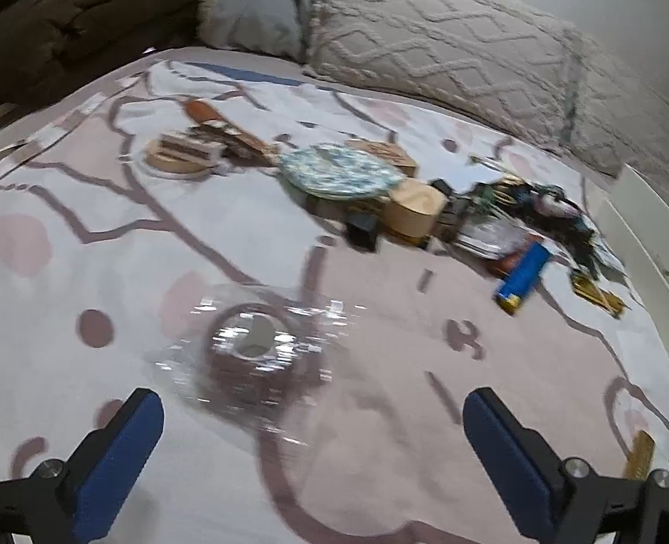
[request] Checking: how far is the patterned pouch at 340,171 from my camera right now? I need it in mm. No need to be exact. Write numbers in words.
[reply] three hundred nineteen millimetres
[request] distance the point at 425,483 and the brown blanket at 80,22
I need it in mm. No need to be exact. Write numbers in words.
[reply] six hundred sixty millimetres
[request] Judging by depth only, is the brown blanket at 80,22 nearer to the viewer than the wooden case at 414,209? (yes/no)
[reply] no
